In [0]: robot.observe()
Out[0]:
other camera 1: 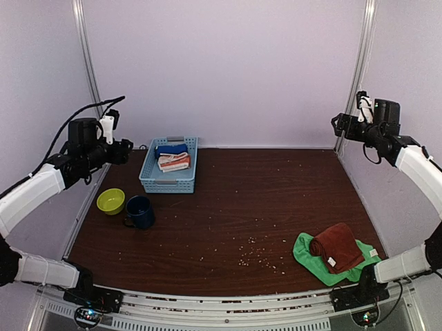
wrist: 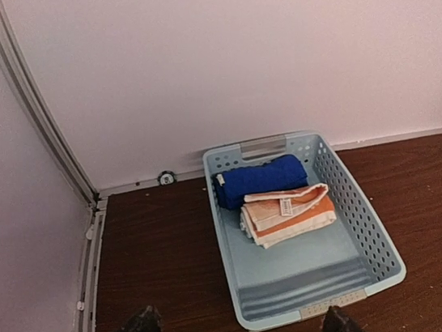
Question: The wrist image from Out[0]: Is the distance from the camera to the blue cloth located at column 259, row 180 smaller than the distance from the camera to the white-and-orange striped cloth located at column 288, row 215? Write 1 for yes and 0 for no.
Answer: 0

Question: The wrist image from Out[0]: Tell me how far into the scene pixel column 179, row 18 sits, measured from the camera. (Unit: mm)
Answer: 363 millimeters.

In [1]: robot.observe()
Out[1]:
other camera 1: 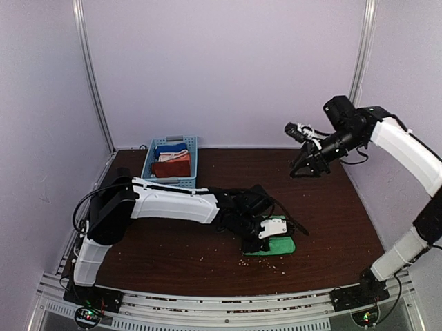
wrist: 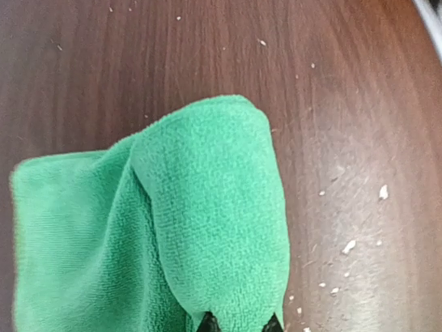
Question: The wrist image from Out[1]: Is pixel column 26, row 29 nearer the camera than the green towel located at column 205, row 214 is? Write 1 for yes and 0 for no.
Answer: 0

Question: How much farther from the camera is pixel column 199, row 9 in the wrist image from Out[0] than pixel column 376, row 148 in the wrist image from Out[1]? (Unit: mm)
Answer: 235 millimeters.

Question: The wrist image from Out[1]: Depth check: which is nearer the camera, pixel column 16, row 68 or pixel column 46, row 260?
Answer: Pixel column 46, row 260.

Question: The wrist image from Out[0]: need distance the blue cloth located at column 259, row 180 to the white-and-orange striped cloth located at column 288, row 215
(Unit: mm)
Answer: 82 millimeters.

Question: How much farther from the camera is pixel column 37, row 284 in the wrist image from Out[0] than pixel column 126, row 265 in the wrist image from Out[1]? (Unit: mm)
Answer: 214 millimeters.

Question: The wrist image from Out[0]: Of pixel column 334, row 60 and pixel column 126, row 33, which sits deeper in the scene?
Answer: Pixel column 334, row 60.

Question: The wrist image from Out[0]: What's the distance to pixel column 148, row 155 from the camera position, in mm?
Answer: 521 millimeters.

